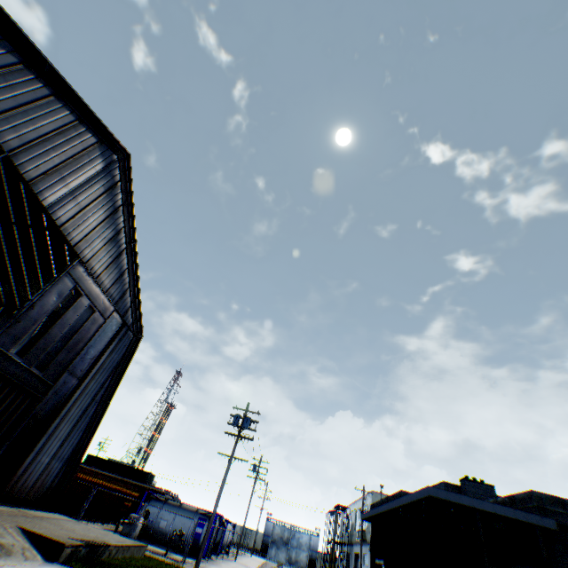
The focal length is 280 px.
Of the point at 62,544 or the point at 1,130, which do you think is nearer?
the point at 62,544

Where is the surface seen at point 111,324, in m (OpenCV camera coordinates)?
(-11.61, 2.71, 19.09)

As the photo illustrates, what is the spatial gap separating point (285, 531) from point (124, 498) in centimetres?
4870

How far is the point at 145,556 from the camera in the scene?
54.0 feet

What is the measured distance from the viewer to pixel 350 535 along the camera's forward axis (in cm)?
4409

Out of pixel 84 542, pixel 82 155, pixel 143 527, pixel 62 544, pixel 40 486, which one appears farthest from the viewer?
pixel 143 527

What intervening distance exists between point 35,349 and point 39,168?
868cm

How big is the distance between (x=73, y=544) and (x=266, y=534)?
65.4 meters

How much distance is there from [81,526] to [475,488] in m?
25.4

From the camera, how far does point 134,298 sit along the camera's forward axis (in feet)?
68.8

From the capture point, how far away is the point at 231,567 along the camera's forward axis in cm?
2302

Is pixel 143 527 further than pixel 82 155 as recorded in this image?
Yes

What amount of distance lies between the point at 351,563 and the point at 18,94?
197ft

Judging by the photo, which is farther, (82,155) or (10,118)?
(82,155)

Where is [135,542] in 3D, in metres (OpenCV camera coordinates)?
(-8.02, 13.96, 15.32)

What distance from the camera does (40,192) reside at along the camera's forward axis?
13211mm

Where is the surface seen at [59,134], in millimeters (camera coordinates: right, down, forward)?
(-10751, -7174, 13625)

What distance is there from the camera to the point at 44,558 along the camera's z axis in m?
9.60

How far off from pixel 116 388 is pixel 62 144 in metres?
15.7

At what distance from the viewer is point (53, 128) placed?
13297 mm

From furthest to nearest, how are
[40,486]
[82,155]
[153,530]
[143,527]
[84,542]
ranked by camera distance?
[153,530], [143,527], [40,486], [82,155], [84,542]

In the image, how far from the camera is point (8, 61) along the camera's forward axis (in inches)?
441

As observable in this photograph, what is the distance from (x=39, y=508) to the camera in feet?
51.9
